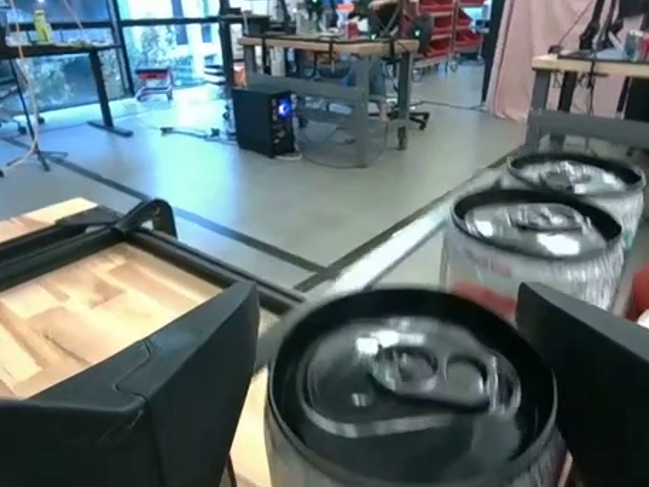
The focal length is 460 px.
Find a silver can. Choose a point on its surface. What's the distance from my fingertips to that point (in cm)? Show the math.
Where the fingertips would meet: pixel (400, 305), depth ≈ 10.9 cm
Silver can: pixel (601, 180), depth ≈ 18.8 cm
Ahead = object depth − fingertip depth = 18.8 − 10.9 = 7.9 cm
Right of the fingertips ≈ 9.0 cm
Down from the fingertips ≈ -3.8 cm
Distance = √(ahead² + right² + down²) = √(7.9² + 9.0² + (-3.8)²) = 12.6 cm
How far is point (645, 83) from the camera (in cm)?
238.7
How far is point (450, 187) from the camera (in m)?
2.865
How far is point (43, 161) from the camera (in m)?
3.158
